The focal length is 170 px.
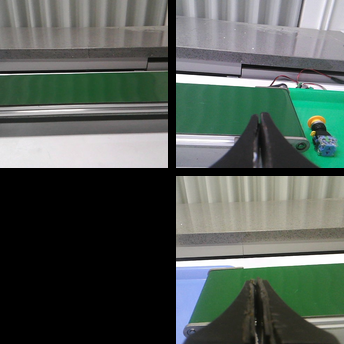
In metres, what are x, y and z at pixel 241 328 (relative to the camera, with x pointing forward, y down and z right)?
(0.062, 0.024, -0.007)

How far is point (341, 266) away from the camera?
0.380 meters

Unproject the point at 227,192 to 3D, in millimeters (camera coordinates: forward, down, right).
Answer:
(1027, -410, -199)

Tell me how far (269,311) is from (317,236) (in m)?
0.523

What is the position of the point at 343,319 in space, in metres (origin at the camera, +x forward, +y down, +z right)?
(0.256, 0.085, 0.119)

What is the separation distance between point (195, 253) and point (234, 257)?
129mm

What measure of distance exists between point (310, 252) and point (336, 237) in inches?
3.62

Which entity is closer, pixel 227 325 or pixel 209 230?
pixel 227 325

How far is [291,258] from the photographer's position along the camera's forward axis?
0.566 metres

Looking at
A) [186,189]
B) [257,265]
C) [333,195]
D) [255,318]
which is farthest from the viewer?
[333,195]

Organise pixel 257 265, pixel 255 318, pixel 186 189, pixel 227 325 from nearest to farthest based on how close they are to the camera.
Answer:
1. pixel 227 325
2. pixel 255 318
3. pixel 257 265
4. pixel 186 189

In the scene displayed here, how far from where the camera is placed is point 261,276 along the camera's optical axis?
1.169ft

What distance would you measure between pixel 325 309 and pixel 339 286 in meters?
0.074

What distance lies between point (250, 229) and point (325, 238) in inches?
9.55

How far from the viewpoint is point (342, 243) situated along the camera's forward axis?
581 mm

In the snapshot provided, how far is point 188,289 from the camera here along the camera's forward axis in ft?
1.420

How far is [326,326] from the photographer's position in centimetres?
26.1

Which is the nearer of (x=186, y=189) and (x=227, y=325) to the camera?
(x=227, y=325)

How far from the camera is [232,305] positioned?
8.3 centimetres

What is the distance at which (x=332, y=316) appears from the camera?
0.850 feet

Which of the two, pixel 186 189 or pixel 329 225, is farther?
pixel 186 189

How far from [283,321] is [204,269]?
0.426 m

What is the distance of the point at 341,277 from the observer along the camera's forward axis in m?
0.345
